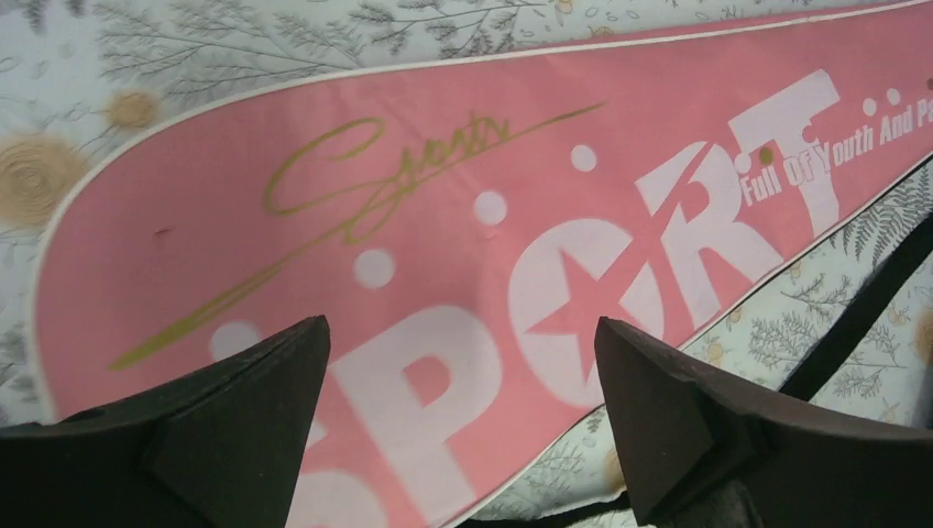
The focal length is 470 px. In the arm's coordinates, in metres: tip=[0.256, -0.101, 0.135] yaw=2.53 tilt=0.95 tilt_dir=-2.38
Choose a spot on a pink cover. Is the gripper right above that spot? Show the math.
Pink cover: pixel (468, 204)
Where the gripper would land: (415, 315)
Error right in the picture ≈ 0.026 m
Error up in the picture ≈ 0.057 m
Picture right, in the arm's axes = (cos(yaw), sin(yaw)) = (cos(2.53), sin(2.53)) = (-0.819, 0.574)
Picture up, in the arm's axes = (-sin(yaw), cos(yaw)) = (-0.574, -0.819)
Move = error right × picture right + error up × picture up = 0.026 × (-0.819, 0.574) + 0.057 × (-0.574, -0.819) = (-0.054, -0.032) m
New position = tip + move = (0.256, -0.101) + (-0.054, -0.032) = (0.202, -0.133) m
Length of the move = √((-0.054)² + (-0.032)²) = 0.063 m
Lined up (within 0.02 m)? 0.063 ≥ 0.02, so no
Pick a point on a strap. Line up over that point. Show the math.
Strap: pixel (827, 354)
Where the gripper would land: (415, 315)
Error right in the picture ≈ 0.311 m
Error up in the picture ≈ -0.032 m
Picture right, in the arm's axes = (cos(yaw), sin(yaw)) = (cos(2.53), sin(2.53)) = (-0.819, 0.574)
Picture up, in the arm's axes = (-sin(yaw), cos(yaw)) = (-0.574, -0.819)
Move = error right × picture right + error up × picture up = 0.311 × (-0.819, 0.574) + (-0.032) × (-0.574, -0.819) = (-0.236, 0.205) m
New position = tip + move = (0.256, -0.101) + (-0.236, 0.205) = (0.020, 0.104) m
Length of the move = √((-0.236)² + 0.205²) = 0.313 m
Already lined up (within 0.02 m)? 0.313 ≥ 0.02, so no
